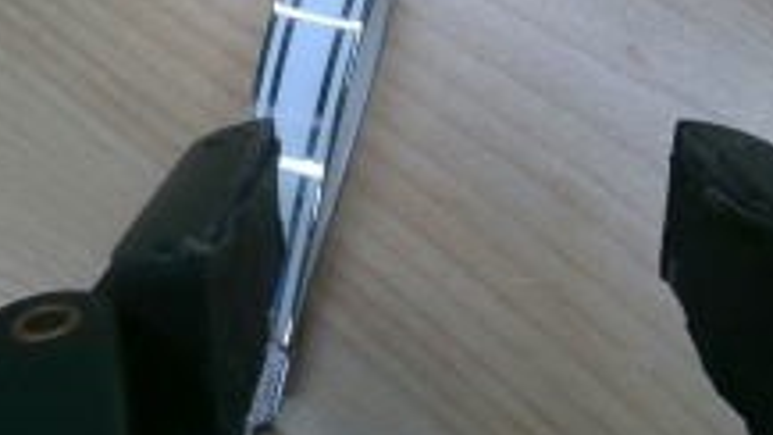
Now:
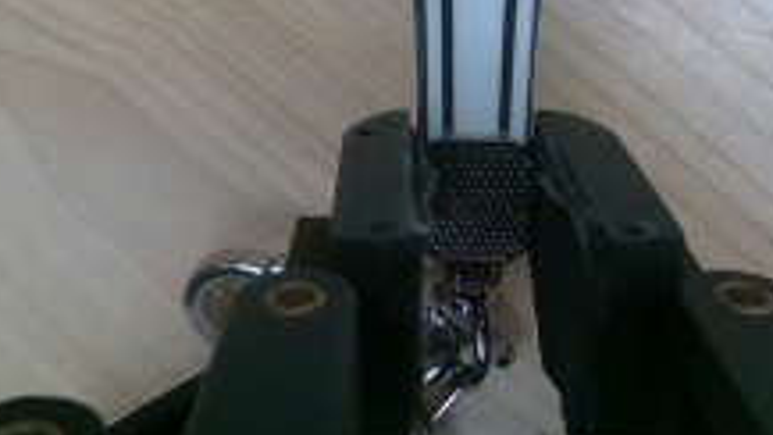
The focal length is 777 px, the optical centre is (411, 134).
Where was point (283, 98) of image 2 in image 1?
hidden
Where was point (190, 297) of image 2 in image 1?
out of view
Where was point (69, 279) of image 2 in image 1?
out of view
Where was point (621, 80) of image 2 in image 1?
[410, 309]
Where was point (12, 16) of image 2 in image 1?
out of view
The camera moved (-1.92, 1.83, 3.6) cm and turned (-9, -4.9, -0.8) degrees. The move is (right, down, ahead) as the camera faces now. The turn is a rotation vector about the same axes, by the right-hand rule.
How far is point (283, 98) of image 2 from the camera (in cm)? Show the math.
Same point in image 1: hidden, so can't triangulate
Depth by eye ≈ 12.7 cm
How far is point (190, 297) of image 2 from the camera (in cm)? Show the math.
Same point in image 1: out of view, so can't triangulate
Depth by eye ≈ 13.1 cm
